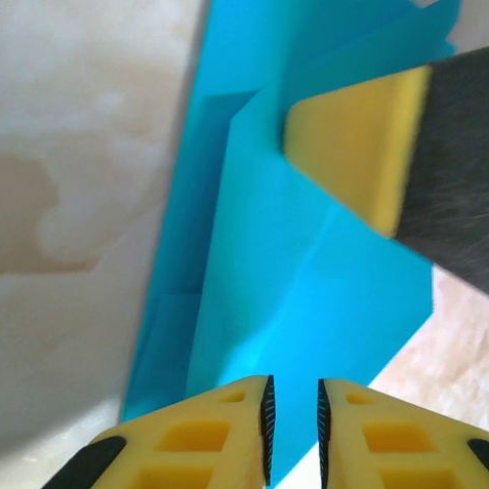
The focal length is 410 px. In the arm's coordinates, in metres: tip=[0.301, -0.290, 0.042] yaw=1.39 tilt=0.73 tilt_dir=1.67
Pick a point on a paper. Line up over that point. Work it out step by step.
Paper: at (280, 267)
Spot straight below the gripper: (229, 348)
Error right in the image ≈ 0.019 m
Error up in the image ≈ 0.021 m
Image right, in the arm's axes = (cos(yaw), sin(yaw)) = (cos(1.39), sin(1.39)) = (0.180, 0.984)
Image up, in the arm's axes = (-sin(yaw), cos(yaw)) = (-0.984, 0.180)
Move = error right · image right + error up · image up = 0.019 · (0.180, 0.984) + 0.021 · (-0.984, 0.180) = (-0.017, 0.022) m
New position = tip + move = (0.301, -0.290) + (-0.017, 0.022) = (0.284, -0.268) m
Length of the move = √((-0.017)² + 0.022²) = 0.028 m
Already lined up (within 0.02 m)? 0.028 ≥ 0.02, so no
